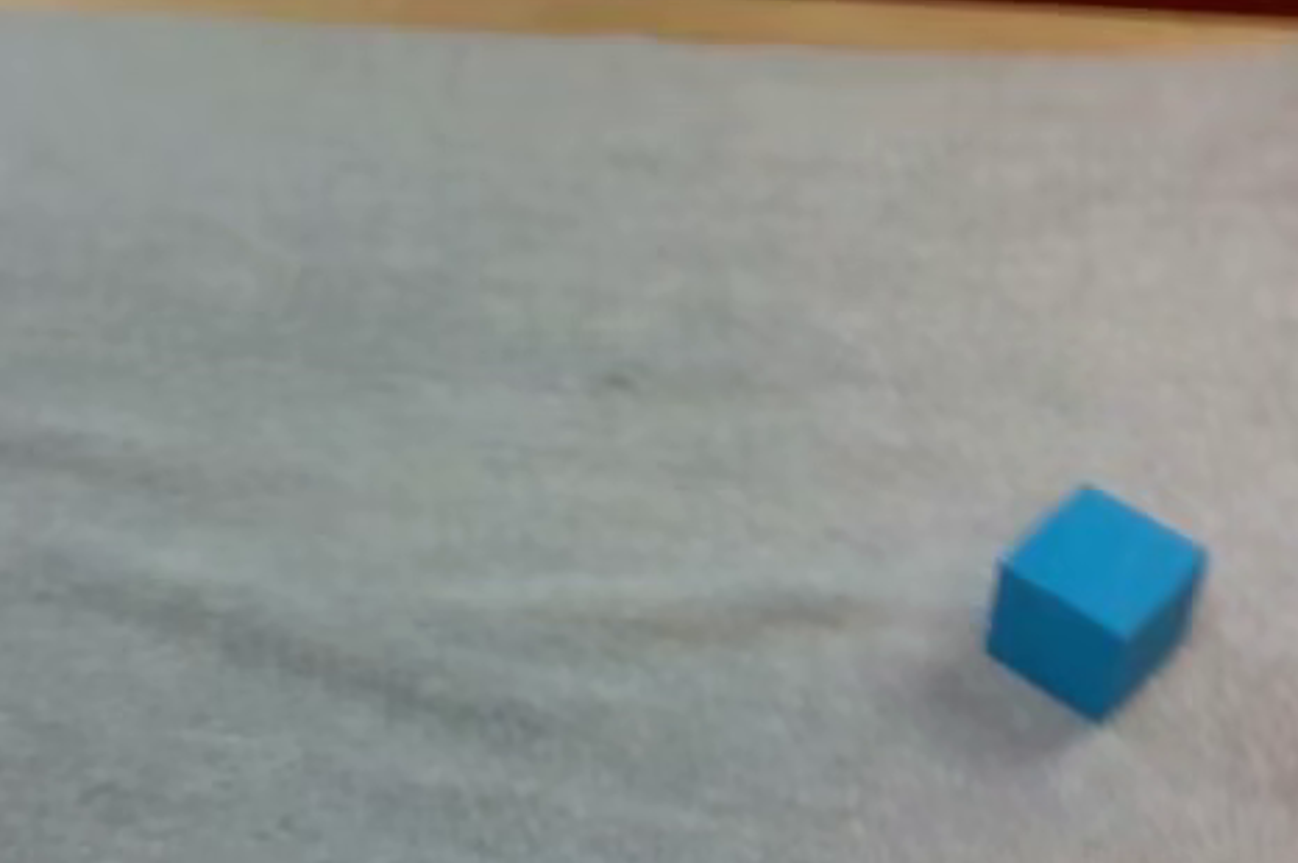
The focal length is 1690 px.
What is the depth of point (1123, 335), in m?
0.549
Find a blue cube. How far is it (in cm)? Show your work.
Pixel: (1093, 605)
Endpoints: (1036, 682), (1147, 516)
Size in pixels = sqrt((1147 - 1036)**2 + (682 - 516)**2) = 200 px
Physical size ~ 5.3 cm
Depth = focal length * physical size / size in pixels = 1690 * 5.3 / 200 = 44.8 cm
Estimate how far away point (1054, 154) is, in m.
0.603
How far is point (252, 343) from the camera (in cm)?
59.4
